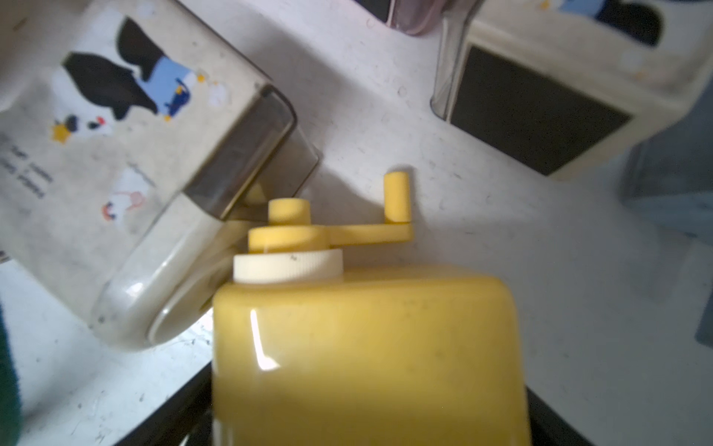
For a straight-on approach to the cream penguin-print sharpener at column 127, row 173, shift the end effector 5.7cm to the left and 7.0cm up.
From the viewpoint of this photo, the cream penguin-print sharpener at column 127, row 173 is 6.2cm away.
